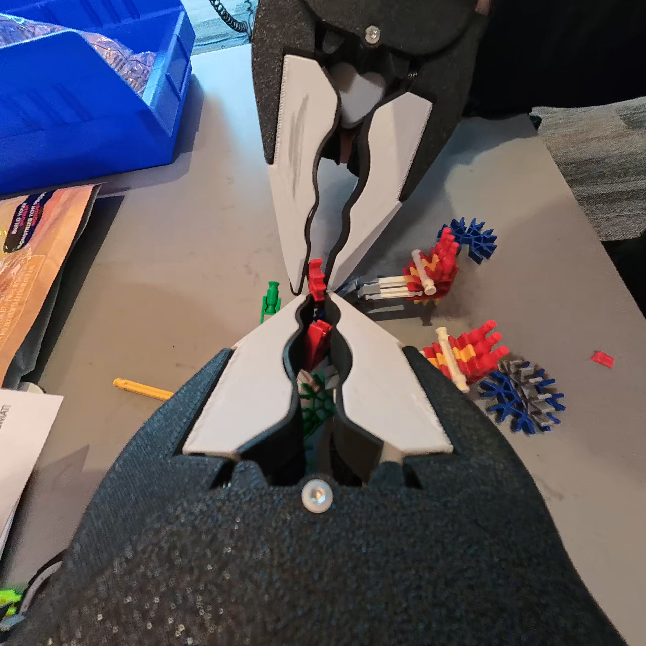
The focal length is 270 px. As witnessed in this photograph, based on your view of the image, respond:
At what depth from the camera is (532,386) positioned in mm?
137

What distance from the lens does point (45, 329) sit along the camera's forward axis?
200 mm

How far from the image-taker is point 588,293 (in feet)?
0.550

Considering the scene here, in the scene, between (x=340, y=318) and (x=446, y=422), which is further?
(x=340, y=318)

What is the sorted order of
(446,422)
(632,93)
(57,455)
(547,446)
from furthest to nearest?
(632,93), (57,455), (547,446), (446,422)

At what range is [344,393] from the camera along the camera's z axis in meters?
0.077

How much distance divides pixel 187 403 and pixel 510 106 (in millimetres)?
331

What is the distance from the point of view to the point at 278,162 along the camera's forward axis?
0.124 m

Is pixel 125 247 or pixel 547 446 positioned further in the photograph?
pixel 125 247

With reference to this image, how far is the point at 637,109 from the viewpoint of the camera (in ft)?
3.975

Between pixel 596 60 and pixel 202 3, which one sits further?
pixel 202 3

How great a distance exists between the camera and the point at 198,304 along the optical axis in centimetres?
20.2

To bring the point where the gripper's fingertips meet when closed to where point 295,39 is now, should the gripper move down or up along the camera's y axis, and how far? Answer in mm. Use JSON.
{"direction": "up", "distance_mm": 98}

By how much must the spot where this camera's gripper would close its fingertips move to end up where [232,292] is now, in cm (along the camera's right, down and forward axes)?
(-6.8, -0.8, 5.2)

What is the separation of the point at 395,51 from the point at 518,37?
0.158 meters

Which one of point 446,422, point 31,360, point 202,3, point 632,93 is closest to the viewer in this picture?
point 446,422

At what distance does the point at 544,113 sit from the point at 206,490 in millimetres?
1908

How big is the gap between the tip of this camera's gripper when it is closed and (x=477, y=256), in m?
0.112

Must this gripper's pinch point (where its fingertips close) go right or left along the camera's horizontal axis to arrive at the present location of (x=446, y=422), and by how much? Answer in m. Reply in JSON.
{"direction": "right", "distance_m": 0.031}

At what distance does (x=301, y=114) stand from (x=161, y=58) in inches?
10.42

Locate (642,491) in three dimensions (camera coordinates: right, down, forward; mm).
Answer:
(149, 78, 126)

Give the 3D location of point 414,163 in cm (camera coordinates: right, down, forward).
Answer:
(4.2, -7.4, 12.5)

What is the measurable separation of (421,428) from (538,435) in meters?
0.118

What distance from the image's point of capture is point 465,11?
10.5cm

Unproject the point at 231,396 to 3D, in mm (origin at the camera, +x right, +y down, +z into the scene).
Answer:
(-26, 21, 76)

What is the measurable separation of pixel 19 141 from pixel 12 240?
0.091m

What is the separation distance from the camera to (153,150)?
0.262 metres
